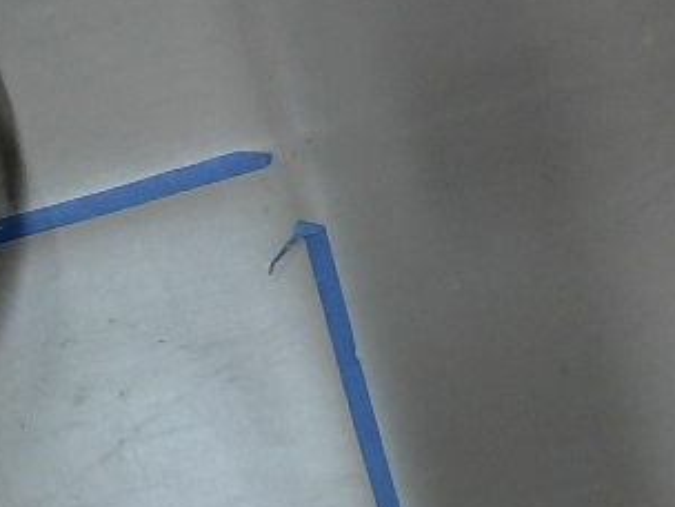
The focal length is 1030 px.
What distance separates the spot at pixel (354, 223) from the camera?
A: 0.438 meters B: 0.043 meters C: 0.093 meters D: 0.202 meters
A
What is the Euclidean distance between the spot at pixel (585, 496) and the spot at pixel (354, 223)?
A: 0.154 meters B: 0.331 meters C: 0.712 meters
A
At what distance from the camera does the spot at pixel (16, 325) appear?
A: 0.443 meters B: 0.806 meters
A
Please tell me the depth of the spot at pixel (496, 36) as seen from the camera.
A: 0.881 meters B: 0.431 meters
B
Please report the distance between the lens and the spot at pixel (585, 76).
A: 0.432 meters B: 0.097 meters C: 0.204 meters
A
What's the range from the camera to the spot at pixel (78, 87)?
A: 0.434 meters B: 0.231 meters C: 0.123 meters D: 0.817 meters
A
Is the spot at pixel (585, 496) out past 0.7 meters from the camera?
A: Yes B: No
B
